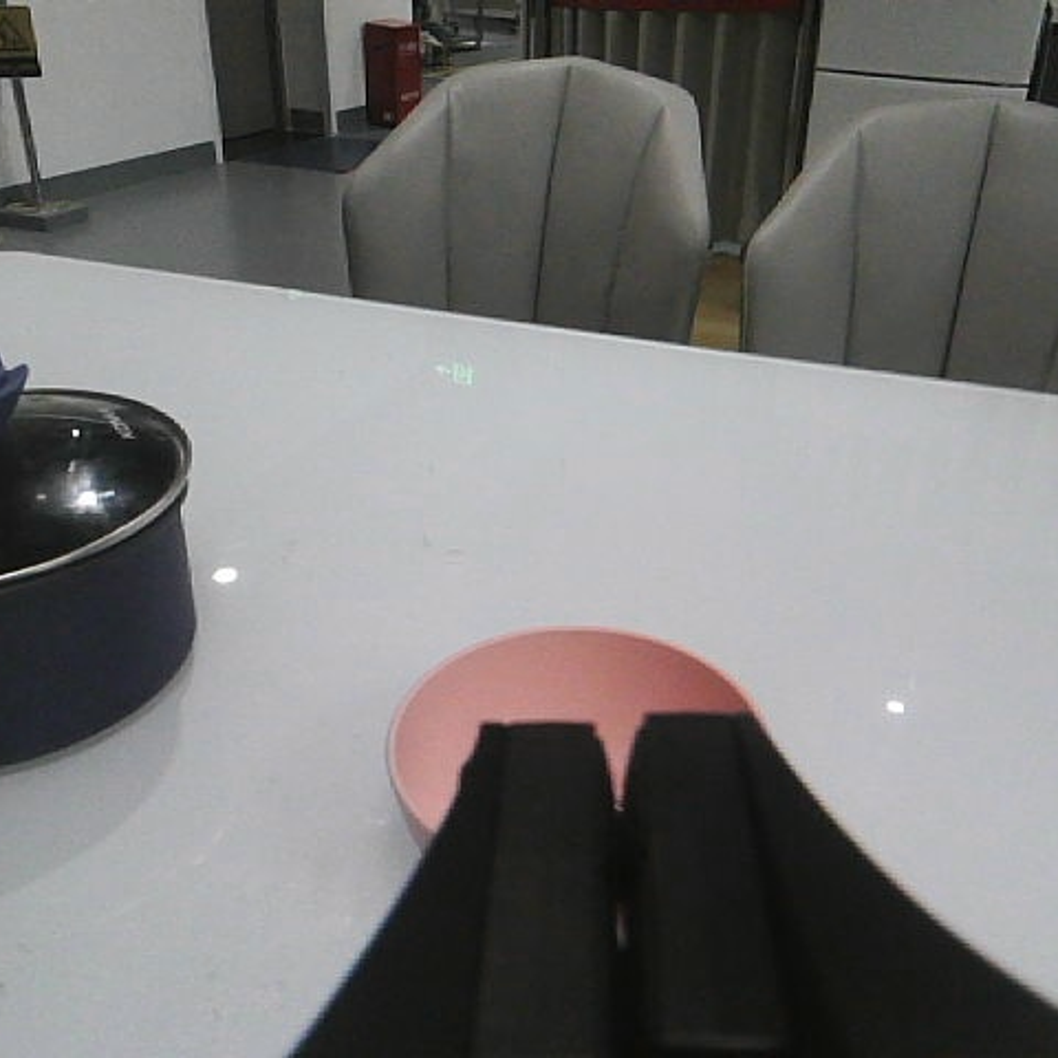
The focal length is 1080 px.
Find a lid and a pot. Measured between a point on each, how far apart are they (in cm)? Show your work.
Lid: at (82, 468), depth ≈ 46.2 cm
Pot: at (42, 585), depth ≈ 40.8 cm
Offset across the image ≈ 4.7 cm
Depth offset = 46.2 - 40.8 = 5.4 cm
Distance = sqrt(offset across the image^2 + depth offset^2) = sqrt(4.7^2 + 5.4^2) = 7.2 cm
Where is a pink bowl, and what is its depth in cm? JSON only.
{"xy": [602, 677], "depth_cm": 44.0}
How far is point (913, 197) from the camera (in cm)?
124.8
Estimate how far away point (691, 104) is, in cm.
135.4
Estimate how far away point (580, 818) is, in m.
0.092
